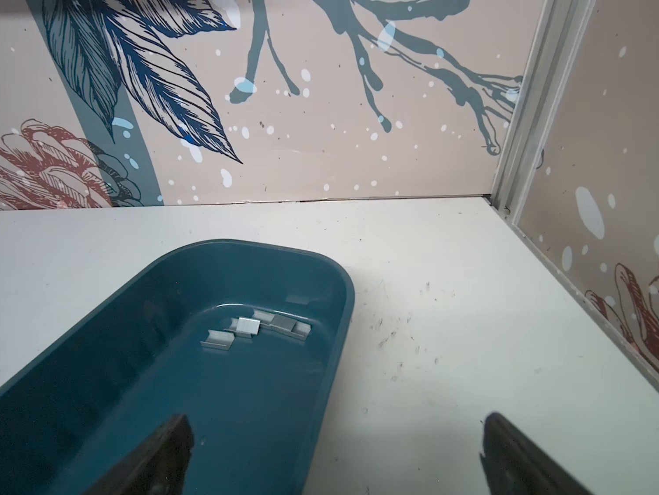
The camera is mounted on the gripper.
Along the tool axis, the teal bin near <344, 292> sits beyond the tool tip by 0.114 metres.
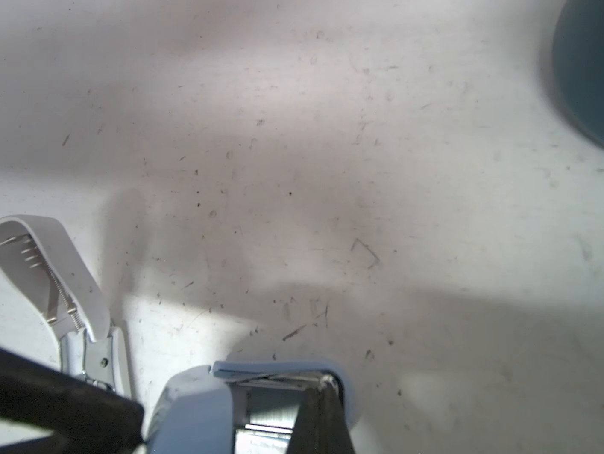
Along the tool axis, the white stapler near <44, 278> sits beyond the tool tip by 0.045 metres.
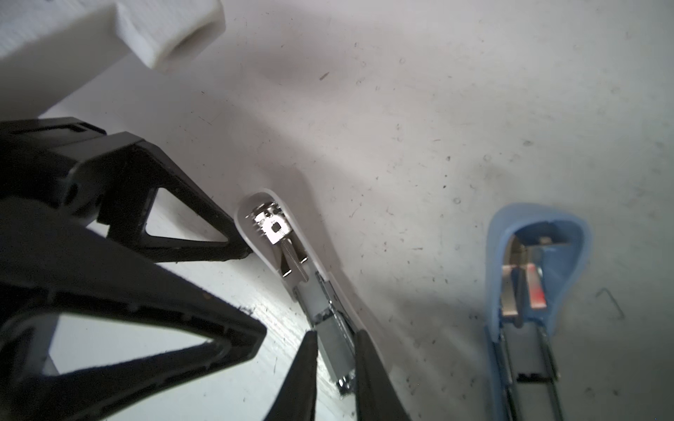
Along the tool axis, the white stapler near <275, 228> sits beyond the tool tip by 0.054 metres.
